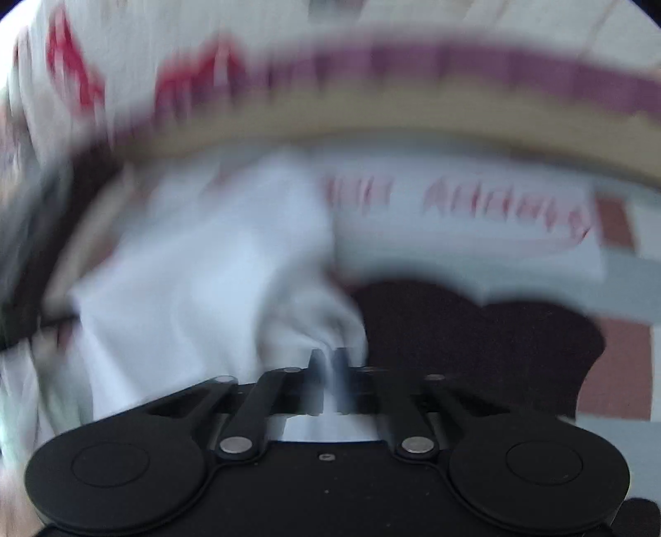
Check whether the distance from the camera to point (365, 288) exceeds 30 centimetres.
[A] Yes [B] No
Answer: B
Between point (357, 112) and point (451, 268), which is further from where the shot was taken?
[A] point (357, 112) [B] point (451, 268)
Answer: A
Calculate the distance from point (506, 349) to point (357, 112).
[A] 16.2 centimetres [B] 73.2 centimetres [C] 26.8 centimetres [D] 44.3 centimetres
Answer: C
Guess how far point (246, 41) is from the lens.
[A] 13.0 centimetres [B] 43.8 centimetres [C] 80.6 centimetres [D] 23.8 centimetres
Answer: D
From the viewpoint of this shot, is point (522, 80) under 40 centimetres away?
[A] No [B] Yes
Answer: B
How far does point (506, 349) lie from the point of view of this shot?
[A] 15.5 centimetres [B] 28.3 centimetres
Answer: A
